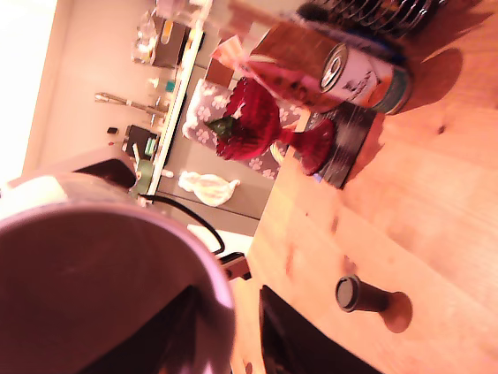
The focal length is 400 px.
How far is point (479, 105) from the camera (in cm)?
34.9
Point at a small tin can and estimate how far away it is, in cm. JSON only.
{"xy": [355, 77], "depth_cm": 43.1}
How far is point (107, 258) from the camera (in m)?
0.171
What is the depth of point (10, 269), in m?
0.151
